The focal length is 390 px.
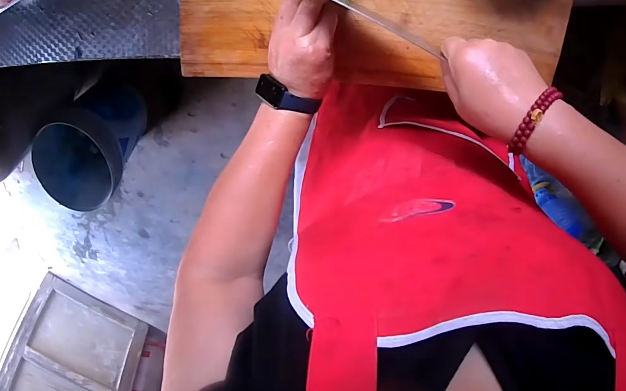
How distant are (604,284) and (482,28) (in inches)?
13.14

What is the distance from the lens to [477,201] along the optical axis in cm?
26.9

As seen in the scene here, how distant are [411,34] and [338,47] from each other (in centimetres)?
8.6

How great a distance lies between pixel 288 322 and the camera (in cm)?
22.3

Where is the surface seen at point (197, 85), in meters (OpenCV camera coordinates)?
(-0.396, -0.359, 1.217)

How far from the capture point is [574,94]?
4.320 ft

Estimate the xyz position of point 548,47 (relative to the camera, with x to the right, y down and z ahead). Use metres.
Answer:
(0.297, -0.191, 0.402)

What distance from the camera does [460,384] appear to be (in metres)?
0.17

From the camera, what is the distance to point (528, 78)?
272 millimetres

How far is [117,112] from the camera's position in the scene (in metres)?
1.11

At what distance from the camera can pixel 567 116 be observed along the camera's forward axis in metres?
0.25

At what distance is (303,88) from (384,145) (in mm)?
130

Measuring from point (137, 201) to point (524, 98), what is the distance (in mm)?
1497

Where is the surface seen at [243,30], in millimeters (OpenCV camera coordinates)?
(-85, -186, 410)

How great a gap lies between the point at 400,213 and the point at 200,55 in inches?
12.23

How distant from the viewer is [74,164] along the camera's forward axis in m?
1.07

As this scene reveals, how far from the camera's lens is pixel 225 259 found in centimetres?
34.9

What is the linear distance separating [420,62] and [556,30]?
0.19 m
